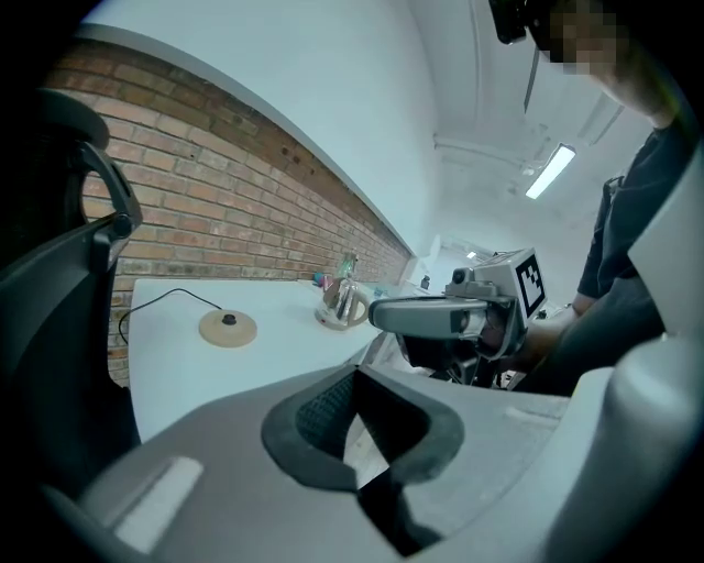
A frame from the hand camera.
Between pixel (x=370, y=217) and pixel (x=499, y=279), what's closest to the camera?
Answer:
pixel (x=499, y=279)
Between pixel (x=316, y=242) and pixel (x=338, y=130), what's closest to the camera?
Answer:
pixel (x=338, y=130)
Between pixel (x=216, y=244) and pixel (x=398, y=328), what's closest to the camera?
Answer:
pixel (x=398, y=328)
How far off is pixel (x=216, y=244) from pixel (x=370, y=217), in m? Digits only.
Answer:
1.255
Judging from the image, how far is pixel (x=316, y=242) from pixel (x=338, y=130), in m? Digits only.
Answer:
0.655
Pixel (x=499, y=279) from pixel (x=305, y=255), distance, in m? Digits only.
Answer:
1.003
For this image, determine the depth of pixel (x=305, y=255). Give it in m. Digits only.
Answer:
1.009
